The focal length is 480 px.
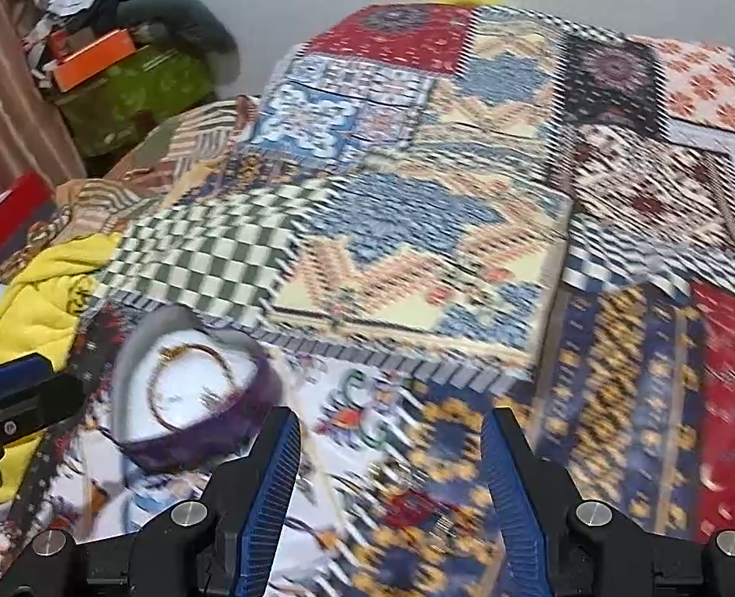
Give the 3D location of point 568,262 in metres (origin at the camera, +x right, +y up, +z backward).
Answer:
(0.123, 0.022, -0.278)

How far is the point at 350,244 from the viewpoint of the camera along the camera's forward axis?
31.5 cm

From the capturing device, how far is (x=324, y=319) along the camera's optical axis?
0.29 m

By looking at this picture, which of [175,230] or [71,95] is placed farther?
[71,95]

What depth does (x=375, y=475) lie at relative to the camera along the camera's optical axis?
9.10 inches

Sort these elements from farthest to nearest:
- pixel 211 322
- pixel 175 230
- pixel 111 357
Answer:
pixel 175 230 → pixel 111 357 → pixel 211 322

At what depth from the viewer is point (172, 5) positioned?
1.32 metres

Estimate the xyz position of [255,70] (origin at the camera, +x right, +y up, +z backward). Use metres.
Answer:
(-0.429, 0.858, -1.658)

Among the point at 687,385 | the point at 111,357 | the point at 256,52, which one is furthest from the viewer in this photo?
the point at 256,52

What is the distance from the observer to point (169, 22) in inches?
53.76

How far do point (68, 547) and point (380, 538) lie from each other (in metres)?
0.17

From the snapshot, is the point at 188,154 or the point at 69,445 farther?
the point at 188,154

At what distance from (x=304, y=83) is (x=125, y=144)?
1194mm

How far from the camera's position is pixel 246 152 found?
57.3 centimetres

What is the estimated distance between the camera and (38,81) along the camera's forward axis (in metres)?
1.36

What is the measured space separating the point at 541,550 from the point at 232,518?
0.176 ft

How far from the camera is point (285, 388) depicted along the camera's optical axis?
0.906 ft

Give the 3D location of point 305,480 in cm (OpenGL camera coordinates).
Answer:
(-3.2, -9.2, -23.2)

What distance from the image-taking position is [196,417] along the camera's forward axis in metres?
0.24

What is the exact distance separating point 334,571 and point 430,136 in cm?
49.2

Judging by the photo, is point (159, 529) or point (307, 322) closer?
point (159, 529)

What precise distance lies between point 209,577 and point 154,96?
1.71 metres

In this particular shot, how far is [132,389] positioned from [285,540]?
132 millimetres
